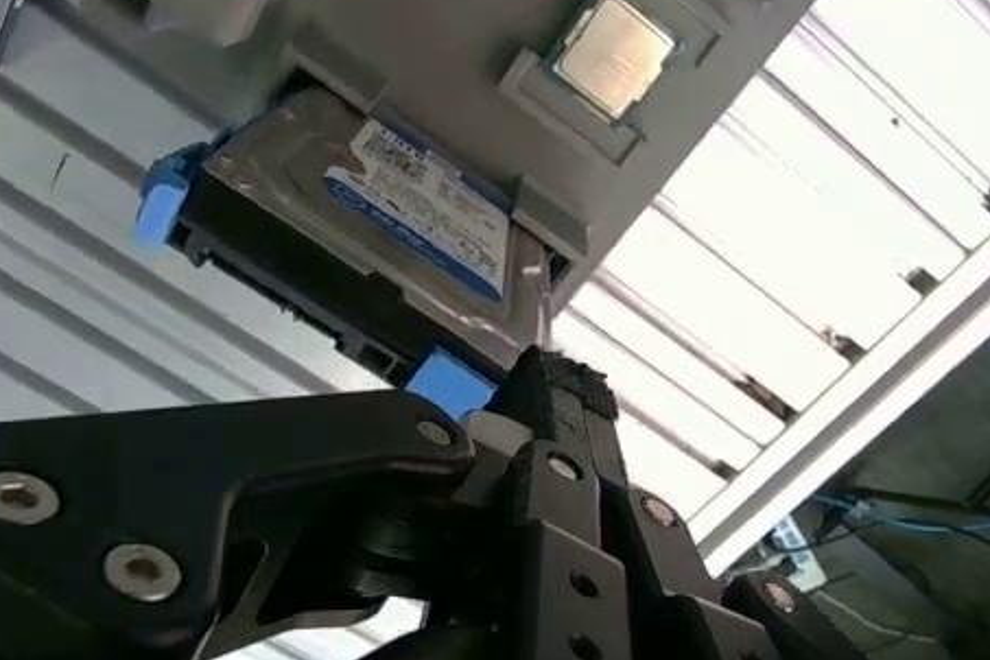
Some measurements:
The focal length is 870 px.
After rotating the image 180 degrees, is the blue plastic latch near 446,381 on the left or right of the processor chip near 613,57? Answer: Right.
Which of the blue plastic latch or the processor chip near 613,57 would a right-to-left scan of the image pass over second? Answer: The blue plastic latch.
With y measured downward from the top of the image, whose center has the higher y number, the blue plastic latch or the processor chip near 613,57? Answer: The blue plastic latch.
